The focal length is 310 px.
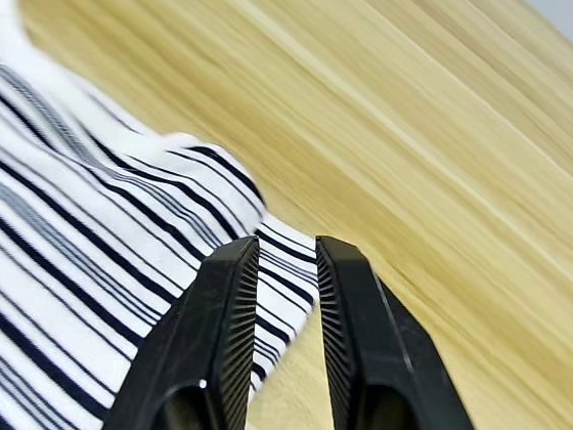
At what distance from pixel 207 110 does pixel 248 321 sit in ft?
0.461

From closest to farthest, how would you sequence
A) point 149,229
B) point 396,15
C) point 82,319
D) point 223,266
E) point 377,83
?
point 223,266 < point 82,319 < point 149,229 < point 377,83 < point 396,15

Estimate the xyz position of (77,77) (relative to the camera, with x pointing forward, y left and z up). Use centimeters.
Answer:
(15.9, 10.4, 6.9)

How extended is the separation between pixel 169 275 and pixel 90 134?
0.077 m

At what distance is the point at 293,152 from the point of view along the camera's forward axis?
7.46 inches

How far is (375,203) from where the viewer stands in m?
0.194

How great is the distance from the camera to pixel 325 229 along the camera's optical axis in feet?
0.559

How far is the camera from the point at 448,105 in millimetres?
288

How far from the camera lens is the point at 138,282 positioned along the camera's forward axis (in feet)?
0.406

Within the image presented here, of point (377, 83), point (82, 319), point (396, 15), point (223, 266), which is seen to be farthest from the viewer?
point (396, 15)

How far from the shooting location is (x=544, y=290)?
214 millimetres

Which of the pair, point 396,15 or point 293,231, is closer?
point 293,231

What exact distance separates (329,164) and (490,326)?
13.6 centimetres

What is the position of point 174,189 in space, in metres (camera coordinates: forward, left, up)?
(0.148, 0.053, 0.012)

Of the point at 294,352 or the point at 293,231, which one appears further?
the point at 293,231

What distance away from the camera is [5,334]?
0.330 feet

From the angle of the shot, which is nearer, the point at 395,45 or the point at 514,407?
the point at 514,407

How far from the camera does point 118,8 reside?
193 millimetres

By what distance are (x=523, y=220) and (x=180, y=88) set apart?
26.8 centimetres

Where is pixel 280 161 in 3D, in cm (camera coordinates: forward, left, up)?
(18.2, 0.3, 3.1)

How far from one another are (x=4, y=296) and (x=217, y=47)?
17.9 cm

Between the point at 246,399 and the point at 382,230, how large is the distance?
13.5 centimetres

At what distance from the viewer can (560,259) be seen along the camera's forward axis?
23.9 centimetres
